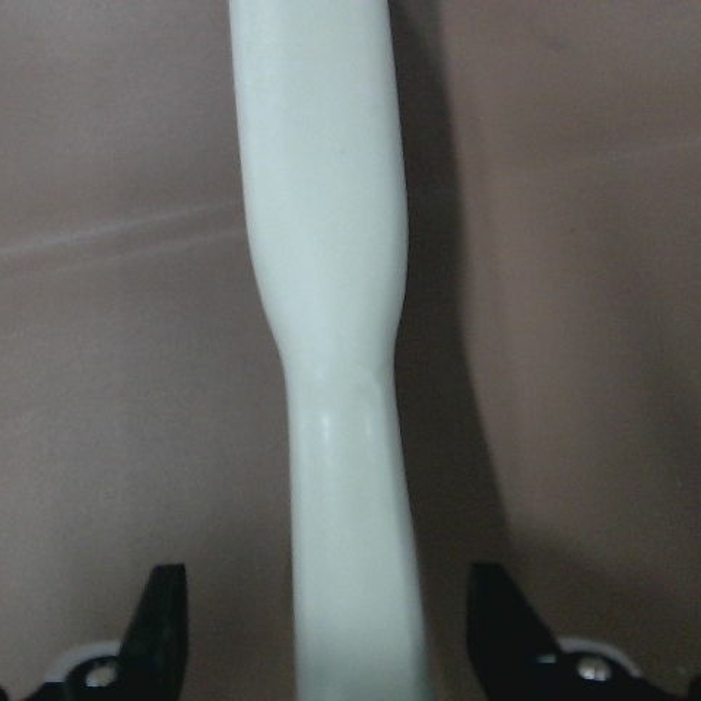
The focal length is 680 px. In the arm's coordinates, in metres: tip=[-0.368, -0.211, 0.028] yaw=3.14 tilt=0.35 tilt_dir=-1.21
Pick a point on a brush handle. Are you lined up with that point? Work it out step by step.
Brush handle: pixel (323, 263)
Going straight down, the gripper lands at: (335, 596)
Offset right in the image ≈ 0.002 m
Offset up in the image ≈ 0.074 m
Image right, in the arm's axes = (cos(yaw), sin(yaw)) = (cos(3.14), sin(3.14)) = (-1.000, 0.002)
Image up, in the arm's axes = (-sin(yaw), cos(yaw)) = (-0.002, -1.000)
Move = offset right × image right + offset up × image up = 0.002 × (-1.000, 0.002) + 0.074 × (-0.002, -1.000) = (-0.002, -0.074) m
New position = tip + move = (-0.368, -0.211) + (-0.002, -0.074) = (-0.370, -0.285) m
Length of the move = √((-0.002)² + (-0.074)²) = 0.074 m
Lined up (within 0.02 m)? 0.074 ≥ 0.02, so no
